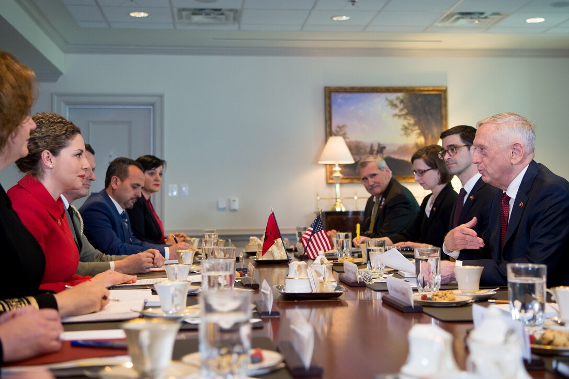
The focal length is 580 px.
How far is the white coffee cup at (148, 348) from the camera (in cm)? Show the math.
Opposite edges: (151, 318), (151, 378)
Real size ≈ 9.2 cm
Size in pixels = 378 − 318 = 60 px
Depth = focal length × real size ÷ size in pixels = 580 × 9.2 ÷ 60 = 88.9 cm
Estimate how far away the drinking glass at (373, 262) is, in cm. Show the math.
Opposite edges: (375, 238), (377, 277)
Real size ≈ 16.1 cm
Size in pixels = √((377 − 375)² + (277 − 238)²) = 39 px
Depth = focal length × real size ÷ size in pixels = 580 × 16.1 ÷ 39 = 239.4 cm
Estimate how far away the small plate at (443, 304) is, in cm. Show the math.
Opposite edges: (413, 299), (472, 301)
Real size ≈ 16.5 cm
Size in pixels = √((472 − 413)² + (301 − 299)²) = 59 px
Depth = focal length × real size ÷ size in pixels = 580 × 16.5 ÷ 59 = 162.2 cm
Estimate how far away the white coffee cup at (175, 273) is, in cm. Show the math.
Opposite edges: (164, 267), (190, 266)
Real size ≈ 9.1 cm
Size in pixels = √((190 − 164)² + (267 − 266)²) = 26 px
Depth = focal length × real size ÷ size in pixels = 580 × 9.1 ÷ 26 = 203.0 cm
